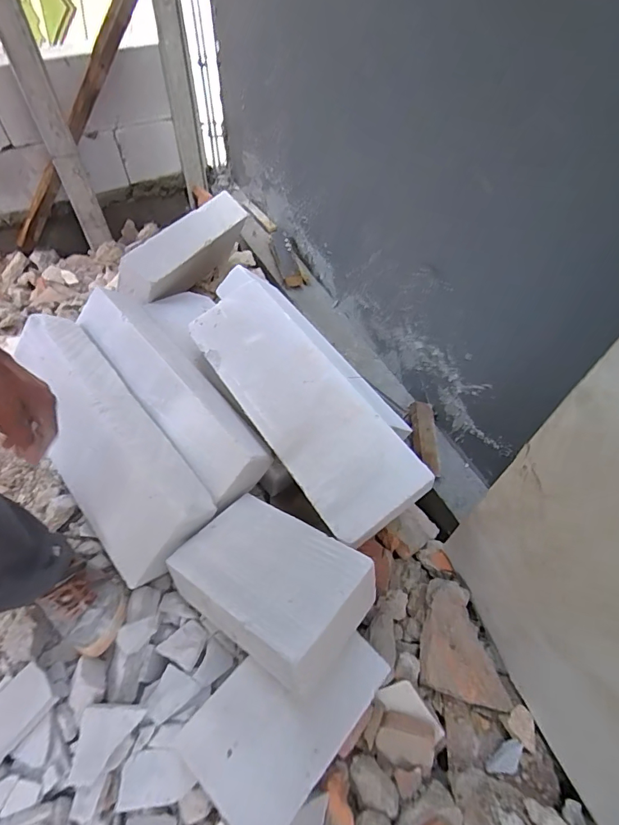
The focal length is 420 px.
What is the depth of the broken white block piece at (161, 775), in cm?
65.9
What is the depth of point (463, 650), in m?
0.804
